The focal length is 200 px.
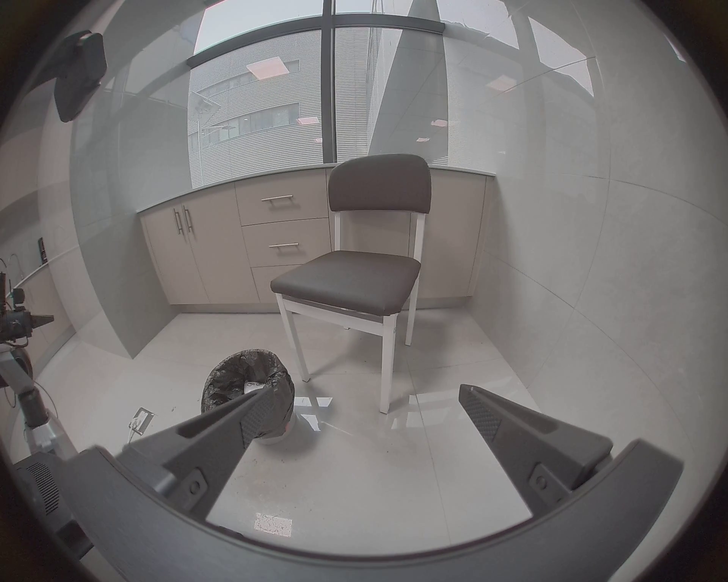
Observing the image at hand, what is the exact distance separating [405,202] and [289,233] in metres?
0.560

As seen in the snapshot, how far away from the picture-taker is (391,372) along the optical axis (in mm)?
507

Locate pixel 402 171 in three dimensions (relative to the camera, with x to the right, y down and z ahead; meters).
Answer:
(0.129, -0.397, 0.582)

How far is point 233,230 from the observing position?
85.6 centimetres

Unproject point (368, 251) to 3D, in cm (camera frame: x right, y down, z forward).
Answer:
(2.7, -19.6, 93.4)

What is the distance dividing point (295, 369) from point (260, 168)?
1325 mm

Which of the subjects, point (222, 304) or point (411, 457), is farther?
point (222, 304)

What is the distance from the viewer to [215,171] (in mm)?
1116

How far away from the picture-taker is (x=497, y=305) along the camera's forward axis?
84.2 cm

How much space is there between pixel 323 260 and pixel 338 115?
3.479 feet

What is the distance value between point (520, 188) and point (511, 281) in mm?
393

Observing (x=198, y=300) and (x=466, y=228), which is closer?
(x=466, y=228)

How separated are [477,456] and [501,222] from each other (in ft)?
3.044

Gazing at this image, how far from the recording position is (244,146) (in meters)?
1.050

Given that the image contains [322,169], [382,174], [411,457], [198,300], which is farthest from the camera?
[198,300]

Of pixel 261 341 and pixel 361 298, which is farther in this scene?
pixel 261 341

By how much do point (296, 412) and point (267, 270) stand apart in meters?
0.700

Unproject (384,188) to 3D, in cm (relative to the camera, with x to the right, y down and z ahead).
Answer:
(7.3, -35.7, 63.1)

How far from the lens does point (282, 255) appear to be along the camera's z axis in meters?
0.934

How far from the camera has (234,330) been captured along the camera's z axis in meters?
1.016

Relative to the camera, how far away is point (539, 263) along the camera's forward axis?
0.574m

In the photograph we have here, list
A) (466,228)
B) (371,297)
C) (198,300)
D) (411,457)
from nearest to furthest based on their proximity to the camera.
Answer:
1. (371,297)
2. (411,457)
3. (466,228)
4. (198,300)

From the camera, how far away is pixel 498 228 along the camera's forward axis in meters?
0.785
